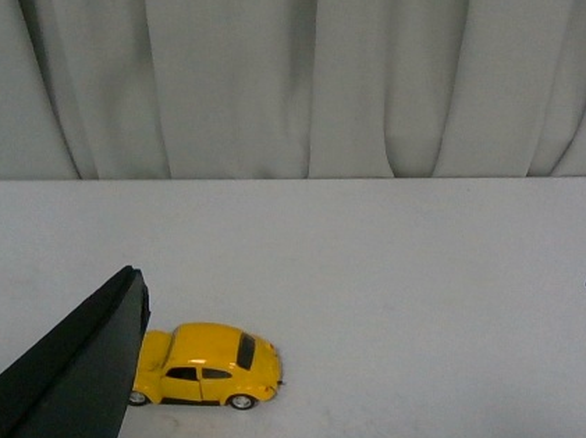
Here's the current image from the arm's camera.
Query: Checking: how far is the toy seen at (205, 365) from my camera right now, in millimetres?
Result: Roughly 348mm.
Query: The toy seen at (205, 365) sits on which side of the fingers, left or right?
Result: Left.
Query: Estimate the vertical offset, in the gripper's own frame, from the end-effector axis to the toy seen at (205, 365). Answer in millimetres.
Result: 224mm down.
